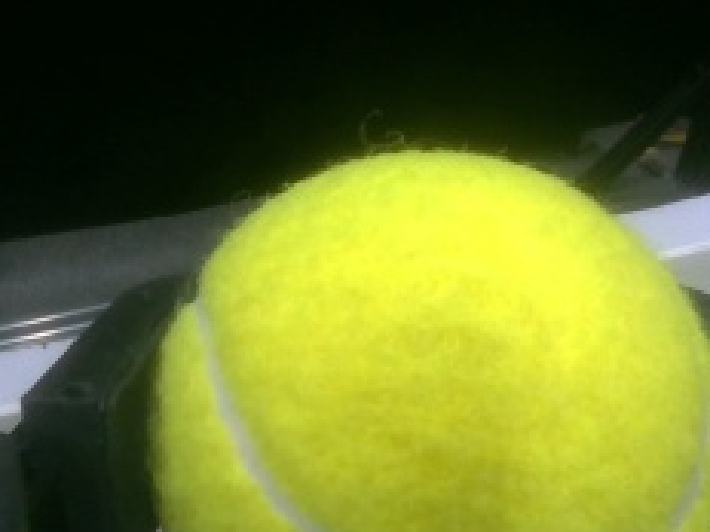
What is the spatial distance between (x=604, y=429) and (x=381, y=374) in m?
0.022

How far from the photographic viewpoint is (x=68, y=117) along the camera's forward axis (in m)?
0.869

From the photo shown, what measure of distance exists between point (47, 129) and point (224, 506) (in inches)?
36.30

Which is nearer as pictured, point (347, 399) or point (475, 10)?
point (347, 399)

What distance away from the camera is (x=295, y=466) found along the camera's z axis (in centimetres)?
6.4

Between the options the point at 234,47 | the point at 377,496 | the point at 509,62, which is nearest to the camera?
the point at 377,496

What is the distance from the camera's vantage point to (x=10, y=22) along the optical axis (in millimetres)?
776

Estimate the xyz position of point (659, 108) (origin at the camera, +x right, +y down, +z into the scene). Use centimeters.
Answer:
(56.8, -29.4, 124.1)

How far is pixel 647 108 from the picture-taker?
1.205m

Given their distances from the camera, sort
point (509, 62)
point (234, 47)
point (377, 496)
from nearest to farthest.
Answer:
point (377, 496)
point (234, 47)
point (509, 62)

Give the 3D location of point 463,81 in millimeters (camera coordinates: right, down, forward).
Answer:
(166, -283, 1021)

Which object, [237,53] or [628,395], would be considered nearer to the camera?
[628,395]

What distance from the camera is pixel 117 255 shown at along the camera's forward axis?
1.214 metres

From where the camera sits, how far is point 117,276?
46.21 inches

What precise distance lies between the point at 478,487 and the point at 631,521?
0.050ft

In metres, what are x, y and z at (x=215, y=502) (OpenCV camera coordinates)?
(-0.014, 0.024, 0.067)

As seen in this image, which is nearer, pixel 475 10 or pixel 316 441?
pixel 316 441

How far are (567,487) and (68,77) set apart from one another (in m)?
0.900

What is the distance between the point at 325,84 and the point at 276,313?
915 millimetres

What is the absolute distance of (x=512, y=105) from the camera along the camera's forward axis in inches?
42.85

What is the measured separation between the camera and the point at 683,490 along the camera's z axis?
0.216 ft

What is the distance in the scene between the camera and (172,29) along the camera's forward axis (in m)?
0.828

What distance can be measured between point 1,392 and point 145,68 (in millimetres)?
667
